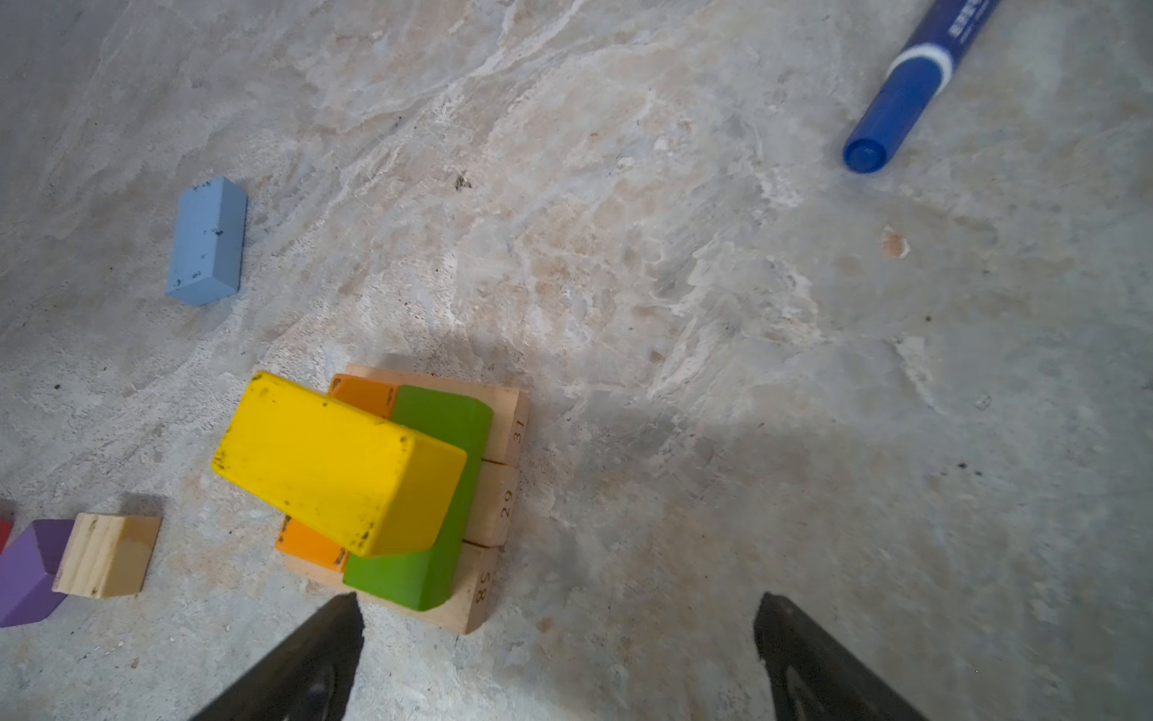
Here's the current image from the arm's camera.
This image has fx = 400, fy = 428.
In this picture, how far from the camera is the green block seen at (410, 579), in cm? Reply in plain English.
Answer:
The camera is separated from the green block seen at (410, 579) by 11.8cm.
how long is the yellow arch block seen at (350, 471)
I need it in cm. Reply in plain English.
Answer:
The object referred to as the yellow arch block seen at (350, 471) is roughly 6.3cm long.
